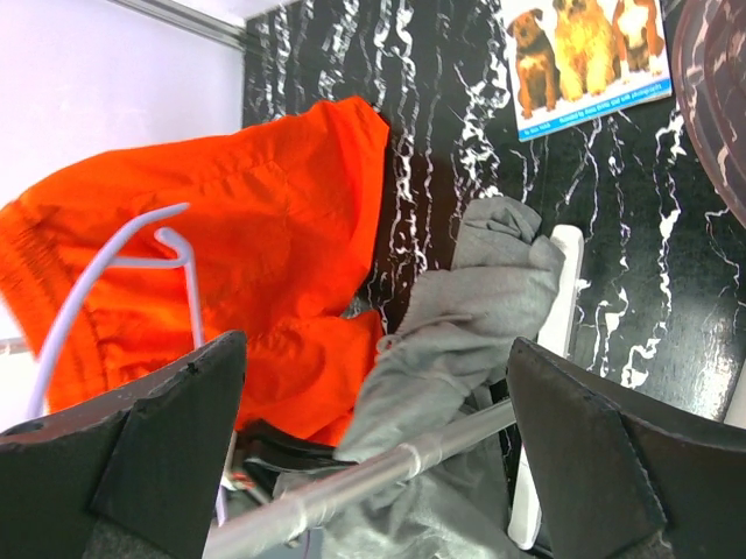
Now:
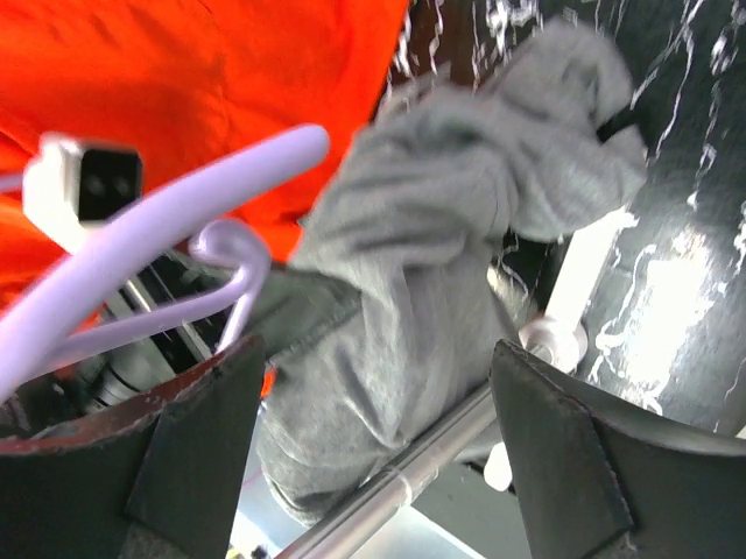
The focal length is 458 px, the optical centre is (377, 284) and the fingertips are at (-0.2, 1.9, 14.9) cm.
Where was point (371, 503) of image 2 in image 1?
[386, 462]
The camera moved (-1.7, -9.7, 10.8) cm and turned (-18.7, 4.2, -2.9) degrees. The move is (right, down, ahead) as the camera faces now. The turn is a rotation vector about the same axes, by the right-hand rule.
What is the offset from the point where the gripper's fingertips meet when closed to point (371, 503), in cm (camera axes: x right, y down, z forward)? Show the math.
In image 1: (386, 462)
Lens distortion: small
Without the rotation = (386, 462) rotated by (18.7, -4.2, 2.9) degrees = (348, 304)
Disparity in y = 304 − 503 = -199 px
Pixels from centre = 304 − 284 = 20 px
Depth = (focal length × move down − pixels from centre × move ahead) / disparity = (458 × (-9.7) − 20 × 10.8) / (-199) = (-4442.6 − 216) / (-199) = -4658.6 / (-199) = 23.4 cm
Right of the camera = (x − centre x) × depth / focal length = (371 − 377) × 23.4 / 458 = -0.3 cm
Down from the camera = (y − centre y) × depth / focal length = (503 − 284) × 23.4 / 458 = 11.2 cm
From the fingertips = (right, down, depth) − fingertips = (-0.3, 11.2, 23.4) − (-0.2, 1.9, 14.9) = (-0.1, 9.3, 8.5) cm
Would closing now pinch that exact spot? no
